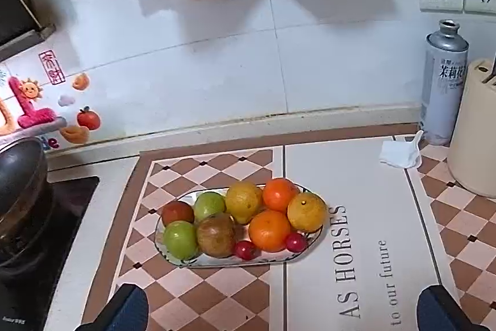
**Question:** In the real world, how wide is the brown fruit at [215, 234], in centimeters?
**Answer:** 5.7 cm

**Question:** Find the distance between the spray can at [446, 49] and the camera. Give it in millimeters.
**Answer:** 510 mm

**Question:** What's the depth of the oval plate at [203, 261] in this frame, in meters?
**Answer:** 0.520 m

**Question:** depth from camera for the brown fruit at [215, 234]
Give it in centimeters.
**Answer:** 49.2 cm

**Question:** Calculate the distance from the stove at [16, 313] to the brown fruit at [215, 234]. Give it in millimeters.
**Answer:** 433 mm

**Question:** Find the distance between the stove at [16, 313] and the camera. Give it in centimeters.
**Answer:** 48.7 cm

